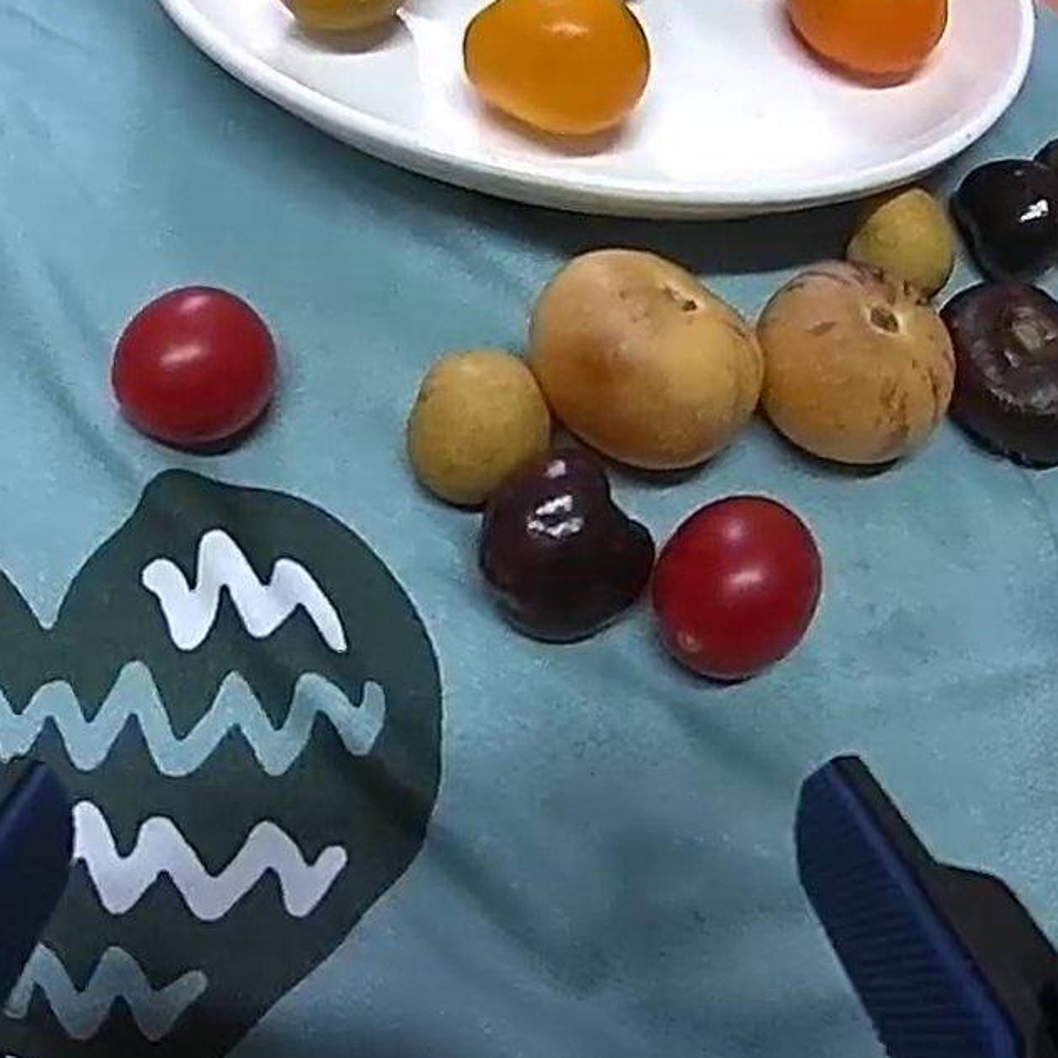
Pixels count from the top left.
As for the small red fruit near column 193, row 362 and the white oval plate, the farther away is the white oval plate.
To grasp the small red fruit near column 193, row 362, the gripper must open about 3.1 cm.
